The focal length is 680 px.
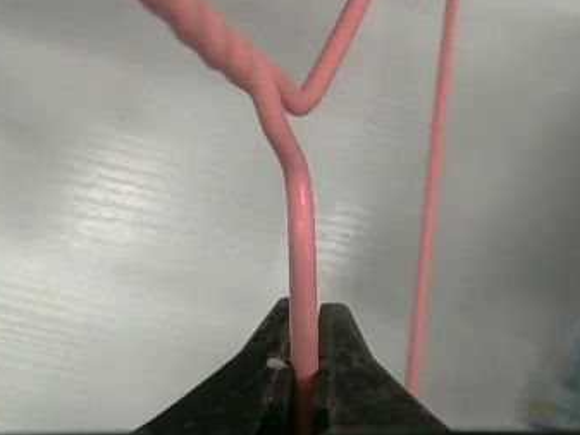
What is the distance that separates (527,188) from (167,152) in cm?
17.6

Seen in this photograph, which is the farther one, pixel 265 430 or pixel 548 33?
pixel 548 33

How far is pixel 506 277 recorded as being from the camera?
1.061 ft

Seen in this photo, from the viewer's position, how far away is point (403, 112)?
0.320 meters

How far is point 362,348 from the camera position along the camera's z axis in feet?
0.366

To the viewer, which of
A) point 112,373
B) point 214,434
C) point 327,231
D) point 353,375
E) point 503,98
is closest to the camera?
point 214,434

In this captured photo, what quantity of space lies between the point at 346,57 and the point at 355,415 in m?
0.254

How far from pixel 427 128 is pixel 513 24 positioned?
7.6 cm

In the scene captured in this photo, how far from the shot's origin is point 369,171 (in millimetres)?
313

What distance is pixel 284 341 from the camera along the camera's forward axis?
0.115m

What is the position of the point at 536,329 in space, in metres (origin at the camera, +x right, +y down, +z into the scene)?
(0.122, 0.056, 0.324)

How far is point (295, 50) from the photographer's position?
0.311m

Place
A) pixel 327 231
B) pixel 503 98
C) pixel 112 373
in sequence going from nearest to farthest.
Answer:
pixel 112 373 → pixel 327 231 → pixel 503 98

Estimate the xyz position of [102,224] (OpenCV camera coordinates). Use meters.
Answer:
(-0.077, 0.003, 0.283)

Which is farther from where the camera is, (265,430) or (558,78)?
(558,78)

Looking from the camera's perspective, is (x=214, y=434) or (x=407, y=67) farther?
(x=407, y=67)

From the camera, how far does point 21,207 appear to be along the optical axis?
0.909 ft

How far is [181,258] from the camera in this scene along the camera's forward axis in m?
0.289

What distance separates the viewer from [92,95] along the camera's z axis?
288 mm

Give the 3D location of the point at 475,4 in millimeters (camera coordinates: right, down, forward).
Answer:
(94, -107, 335)

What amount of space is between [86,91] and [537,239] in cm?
22.2

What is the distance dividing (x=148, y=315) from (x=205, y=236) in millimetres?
41

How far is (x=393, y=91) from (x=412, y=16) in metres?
0.040
